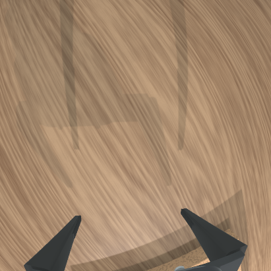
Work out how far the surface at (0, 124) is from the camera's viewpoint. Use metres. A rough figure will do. Around 0.15 m.
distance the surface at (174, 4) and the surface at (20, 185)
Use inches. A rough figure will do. Around 12 in.
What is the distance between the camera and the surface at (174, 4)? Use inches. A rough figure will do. Around 6 in.
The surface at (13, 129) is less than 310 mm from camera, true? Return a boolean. True
